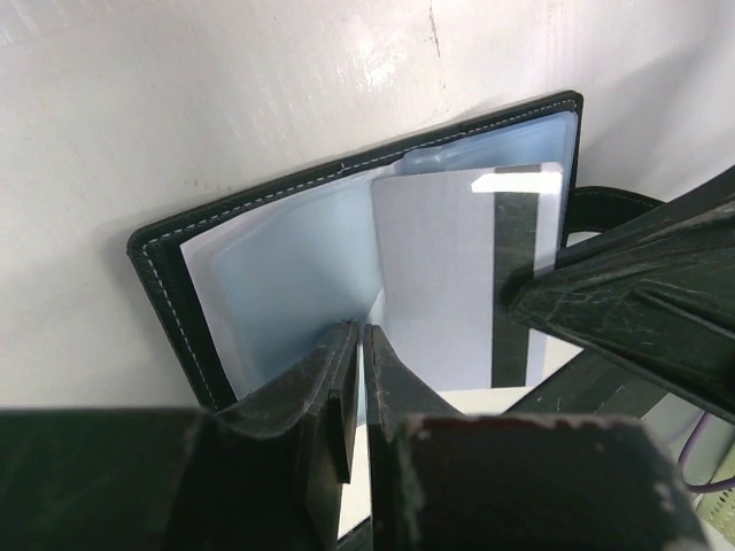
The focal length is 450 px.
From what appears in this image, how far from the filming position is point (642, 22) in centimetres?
16.4

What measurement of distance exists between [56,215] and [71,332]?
0.029 metres

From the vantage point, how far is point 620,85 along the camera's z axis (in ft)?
0.567

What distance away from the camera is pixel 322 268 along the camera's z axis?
13.1 cm

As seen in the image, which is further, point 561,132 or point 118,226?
point 561,132

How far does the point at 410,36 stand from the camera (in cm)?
12.0

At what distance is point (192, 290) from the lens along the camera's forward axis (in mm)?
112

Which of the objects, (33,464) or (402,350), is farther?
(402,350)

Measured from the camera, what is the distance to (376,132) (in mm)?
127

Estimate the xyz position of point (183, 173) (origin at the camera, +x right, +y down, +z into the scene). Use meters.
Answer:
(-0.044, -0.025, 0.105)

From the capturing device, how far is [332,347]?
11.5 cm

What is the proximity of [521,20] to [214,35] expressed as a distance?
9.3 cm

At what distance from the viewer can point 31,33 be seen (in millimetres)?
81

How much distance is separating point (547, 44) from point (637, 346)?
0.331 ft

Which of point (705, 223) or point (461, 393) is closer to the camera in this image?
point (705, 223)

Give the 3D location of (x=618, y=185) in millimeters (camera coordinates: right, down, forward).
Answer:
(111, -43, 202)

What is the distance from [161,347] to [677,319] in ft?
0.479

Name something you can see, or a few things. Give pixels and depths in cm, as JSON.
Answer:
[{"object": "pale credit card", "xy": [442, 277], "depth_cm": 14.4}]
